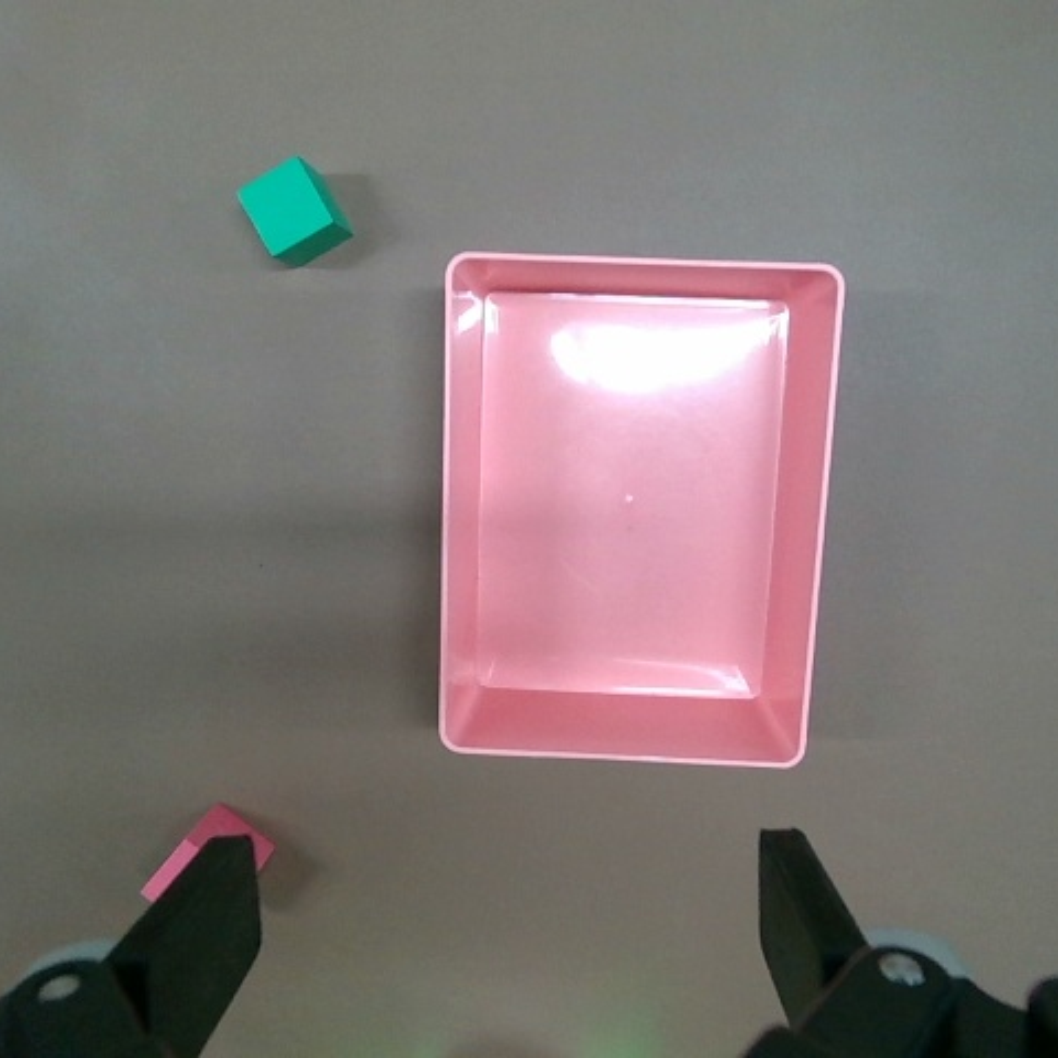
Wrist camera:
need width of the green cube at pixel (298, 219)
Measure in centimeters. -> 5.3
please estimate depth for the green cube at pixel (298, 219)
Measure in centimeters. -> 55.6
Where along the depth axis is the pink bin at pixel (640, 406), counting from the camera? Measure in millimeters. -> 621
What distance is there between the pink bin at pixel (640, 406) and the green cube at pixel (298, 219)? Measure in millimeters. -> 264
